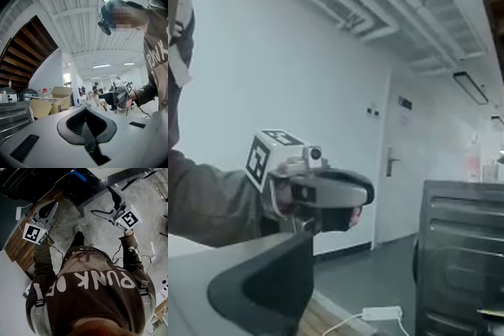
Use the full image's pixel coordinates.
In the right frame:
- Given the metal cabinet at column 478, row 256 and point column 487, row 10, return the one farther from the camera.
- point column 487, row 10
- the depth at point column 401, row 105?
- 2.56 metres
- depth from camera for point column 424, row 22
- 1.67 metres
